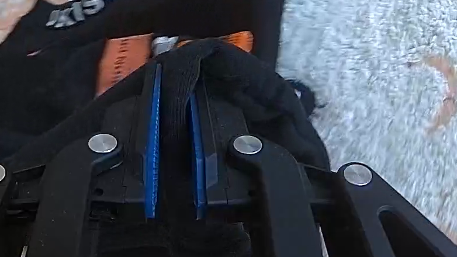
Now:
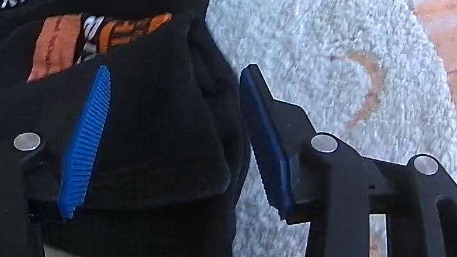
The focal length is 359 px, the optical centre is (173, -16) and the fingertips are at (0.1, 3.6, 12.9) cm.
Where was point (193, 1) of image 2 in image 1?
[268, 14]
